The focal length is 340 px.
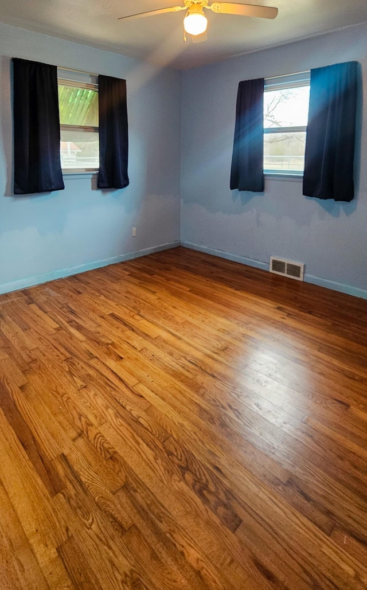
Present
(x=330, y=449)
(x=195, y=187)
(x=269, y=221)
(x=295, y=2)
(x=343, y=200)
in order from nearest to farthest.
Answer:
(x=330, y=449)
(x=295, y=2)
(x=343, y=200)
(x=269, y=221)
(x=195, y=187)

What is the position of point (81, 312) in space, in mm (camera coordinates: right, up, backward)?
(-946, -164, -3178)

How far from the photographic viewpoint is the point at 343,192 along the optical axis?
336 cm

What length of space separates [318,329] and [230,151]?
264cm

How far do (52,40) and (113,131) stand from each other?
3.21ft

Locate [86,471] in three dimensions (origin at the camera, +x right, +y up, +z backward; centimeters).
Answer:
(-45, -82, -160)

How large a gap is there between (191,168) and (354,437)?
4.14 metres

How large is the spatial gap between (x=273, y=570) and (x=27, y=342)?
2208mm

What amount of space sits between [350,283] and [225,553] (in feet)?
9.91

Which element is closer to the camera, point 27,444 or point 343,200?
point 27,444

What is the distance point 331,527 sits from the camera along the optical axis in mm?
1357

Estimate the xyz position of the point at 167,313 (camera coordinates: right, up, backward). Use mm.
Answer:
(-151, -170, -3182)

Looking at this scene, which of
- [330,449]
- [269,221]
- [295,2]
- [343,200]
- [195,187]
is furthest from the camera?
[195,187]

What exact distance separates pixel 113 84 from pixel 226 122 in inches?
55.8

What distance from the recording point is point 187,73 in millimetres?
4625

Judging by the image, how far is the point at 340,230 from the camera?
355 cm

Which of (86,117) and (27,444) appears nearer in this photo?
(27,444)

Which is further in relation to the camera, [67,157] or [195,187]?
[195,187]

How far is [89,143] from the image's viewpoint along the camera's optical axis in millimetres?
3951

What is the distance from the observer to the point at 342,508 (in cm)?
143

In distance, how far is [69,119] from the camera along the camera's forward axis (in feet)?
12.2

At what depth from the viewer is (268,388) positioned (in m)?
2.17

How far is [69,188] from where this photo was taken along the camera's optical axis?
3855 mm
